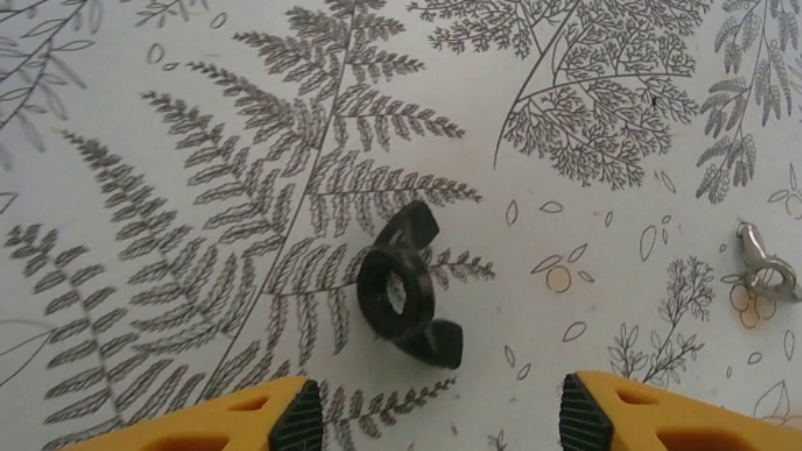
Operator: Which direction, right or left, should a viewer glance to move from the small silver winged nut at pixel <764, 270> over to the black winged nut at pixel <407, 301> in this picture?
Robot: Left.
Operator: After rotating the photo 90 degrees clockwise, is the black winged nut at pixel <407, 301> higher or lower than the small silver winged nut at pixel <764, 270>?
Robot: Higher.
